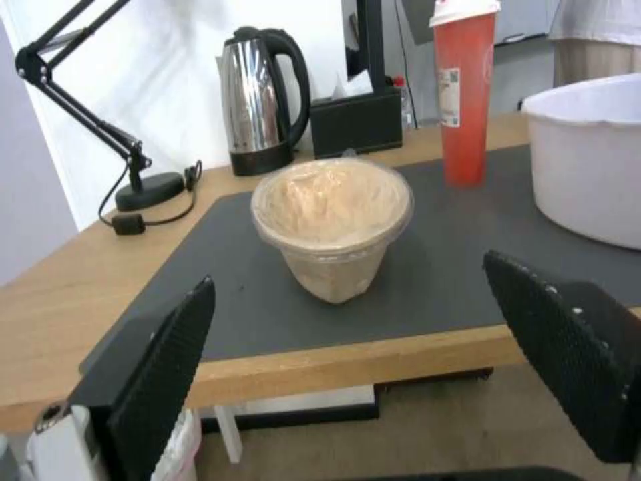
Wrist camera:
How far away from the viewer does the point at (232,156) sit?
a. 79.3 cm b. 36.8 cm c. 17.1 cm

a

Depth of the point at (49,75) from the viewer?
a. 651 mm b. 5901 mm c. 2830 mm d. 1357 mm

a

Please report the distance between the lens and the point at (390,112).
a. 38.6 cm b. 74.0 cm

b

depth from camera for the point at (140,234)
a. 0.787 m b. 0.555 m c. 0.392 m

b

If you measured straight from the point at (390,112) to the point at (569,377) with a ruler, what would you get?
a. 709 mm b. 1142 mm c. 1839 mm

a

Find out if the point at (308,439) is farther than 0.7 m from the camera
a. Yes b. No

a

